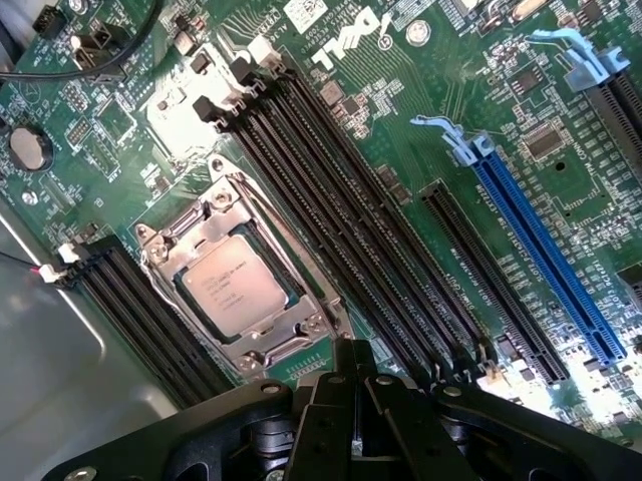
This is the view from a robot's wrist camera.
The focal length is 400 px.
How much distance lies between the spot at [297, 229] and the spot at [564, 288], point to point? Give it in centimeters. 10.4 centimeters
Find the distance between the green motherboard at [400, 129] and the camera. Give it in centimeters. 14.8 centimeters
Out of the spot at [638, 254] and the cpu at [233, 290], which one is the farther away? The cpu at [233, 290]
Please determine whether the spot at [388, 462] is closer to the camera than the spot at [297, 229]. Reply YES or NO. YES
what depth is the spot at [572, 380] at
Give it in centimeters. 15.9 centimeters
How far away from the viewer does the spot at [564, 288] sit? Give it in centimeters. 13.9 centimeters
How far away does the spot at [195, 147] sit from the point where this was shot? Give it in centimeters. 17.3 centimeters
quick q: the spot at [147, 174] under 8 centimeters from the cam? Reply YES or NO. NO
